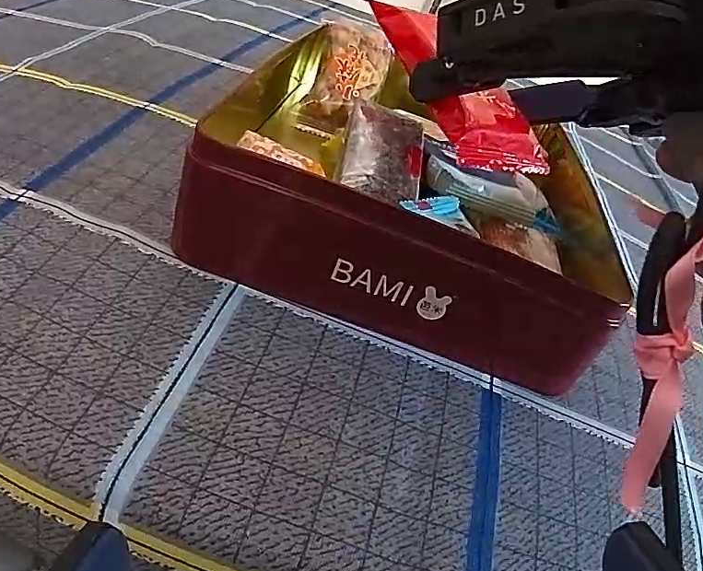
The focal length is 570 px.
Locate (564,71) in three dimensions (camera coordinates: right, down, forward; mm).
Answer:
(64, -68, 157)

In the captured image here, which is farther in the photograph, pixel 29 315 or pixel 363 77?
pixel 363 77

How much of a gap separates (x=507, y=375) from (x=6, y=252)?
0.199 meters

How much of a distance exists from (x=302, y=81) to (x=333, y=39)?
0.035 metres

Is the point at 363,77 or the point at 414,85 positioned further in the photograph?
the point at 363,77

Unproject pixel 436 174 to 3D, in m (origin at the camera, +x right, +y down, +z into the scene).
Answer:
(0.040, -0.054, 0.266)

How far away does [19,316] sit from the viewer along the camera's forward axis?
0.165m

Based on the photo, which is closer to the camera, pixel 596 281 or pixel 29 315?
pixel 29 315

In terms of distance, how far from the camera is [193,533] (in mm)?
133

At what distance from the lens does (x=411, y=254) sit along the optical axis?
193mm

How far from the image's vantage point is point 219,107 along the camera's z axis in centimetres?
20.7

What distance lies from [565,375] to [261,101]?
197mm

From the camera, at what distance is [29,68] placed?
30.5cm

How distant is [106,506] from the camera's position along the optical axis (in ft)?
0.433

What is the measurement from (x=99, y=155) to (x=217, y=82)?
5.28 inches

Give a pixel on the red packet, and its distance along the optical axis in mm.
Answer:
[486,124], 235 mm

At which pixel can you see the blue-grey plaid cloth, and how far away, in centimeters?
(3,254), 18.2 centimeters

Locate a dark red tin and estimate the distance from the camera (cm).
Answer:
(354, 263), 19.9 cm

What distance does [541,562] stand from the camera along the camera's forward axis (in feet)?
0.518

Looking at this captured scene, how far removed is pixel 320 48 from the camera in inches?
13.53
